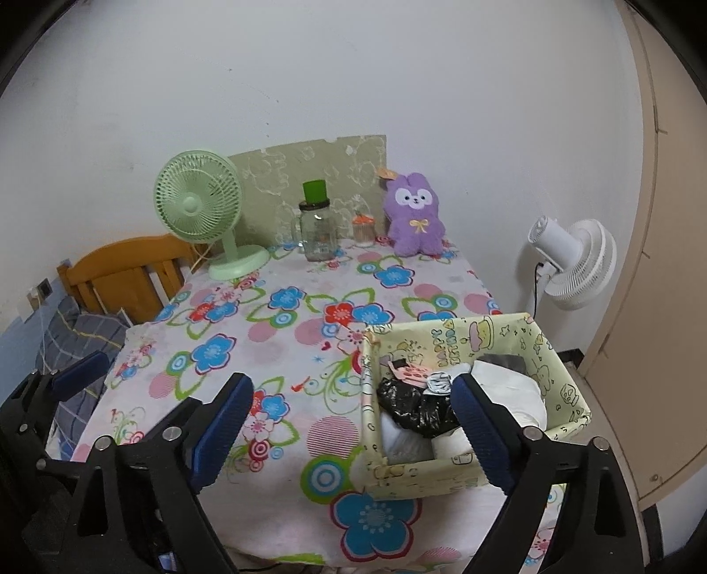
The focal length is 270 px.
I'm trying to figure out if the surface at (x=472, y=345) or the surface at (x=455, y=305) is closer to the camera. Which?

The surface at (x=472, y=345).

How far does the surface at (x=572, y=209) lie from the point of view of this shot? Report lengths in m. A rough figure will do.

Around 0.66 meters.

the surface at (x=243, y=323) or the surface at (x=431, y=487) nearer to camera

The surface at (x=431, y=487).

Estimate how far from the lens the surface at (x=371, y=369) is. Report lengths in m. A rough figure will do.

Around 0.25 meters.

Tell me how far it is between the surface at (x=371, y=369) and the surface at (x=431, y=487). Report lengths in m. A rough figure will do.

Around 0.12 meters.

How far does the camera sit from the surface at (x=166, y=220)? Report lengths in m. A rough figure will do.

Around 0.49 meters.

